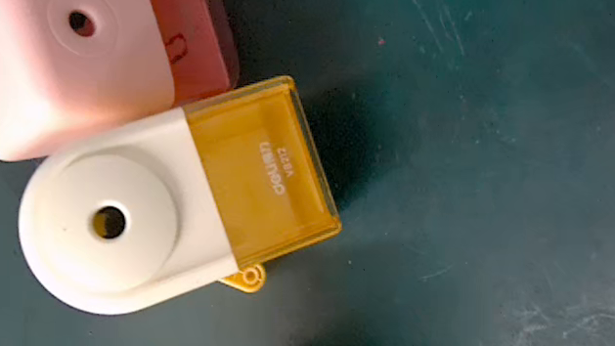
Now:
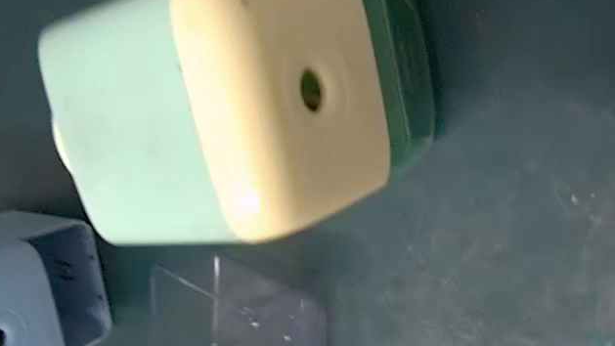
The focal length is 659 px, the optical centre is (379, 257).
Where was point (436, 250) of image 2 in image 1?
out of view
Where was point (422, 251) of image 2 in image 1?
out of view
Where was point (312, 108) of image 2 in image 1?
out of view
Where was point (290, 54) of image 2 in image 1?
out of view
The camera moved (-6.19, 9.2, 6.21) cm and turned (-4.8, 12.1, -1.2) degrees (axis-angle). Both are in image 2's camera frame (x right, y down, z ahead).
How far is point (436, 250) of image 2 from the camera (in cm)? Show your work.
In image 1: out of view, so can't triangulate
Estimated depth ≈ 20.9 cm
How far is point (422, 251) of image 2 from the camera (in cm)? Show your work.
In image 1: out of view, so can't triangulate
Estimated depth ≈ 21.2 cm
